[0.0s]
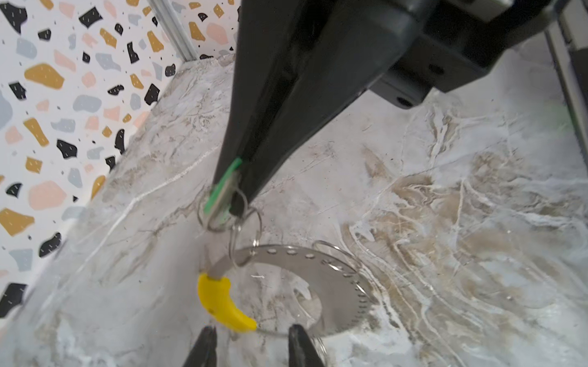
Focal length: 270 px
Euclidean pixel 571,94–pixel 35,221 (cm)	81.0
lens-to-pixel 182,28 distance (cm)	71.0
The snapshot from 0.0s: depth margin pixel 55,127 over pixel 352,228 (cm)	11.9
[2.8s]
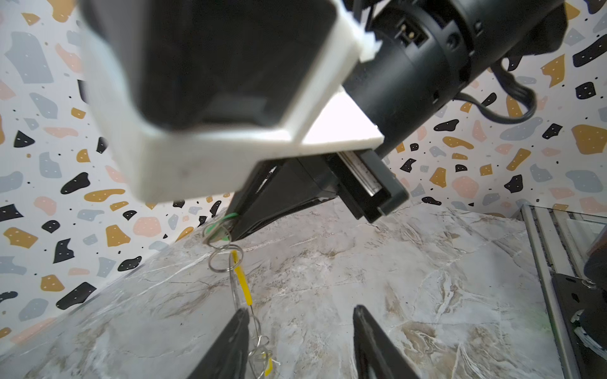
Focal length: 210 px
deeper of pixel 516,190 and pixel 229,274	pixel 516,190
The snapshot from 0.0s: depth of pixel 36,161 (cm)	43.2
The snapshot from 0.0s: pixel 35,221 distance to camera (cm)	43.4
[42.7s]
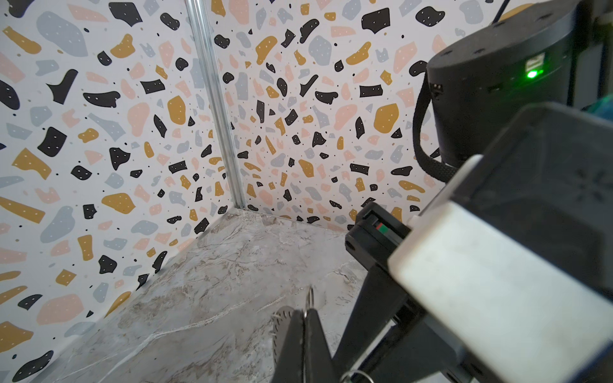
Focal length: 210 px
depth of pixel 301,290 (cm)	48.5
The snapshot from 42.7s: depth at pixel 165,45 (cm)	50.6
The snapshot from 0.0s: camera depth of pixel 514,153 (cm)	35.1
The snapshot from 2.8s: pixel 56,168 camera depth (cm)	39.4
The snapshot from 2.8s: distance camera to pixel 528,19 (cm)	9.0
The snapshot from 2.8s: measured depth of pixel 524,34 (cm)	9.5
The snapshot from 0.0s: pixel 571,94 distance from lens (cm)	37.6
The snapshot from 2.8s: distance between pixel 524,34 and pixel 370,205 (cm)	9.8
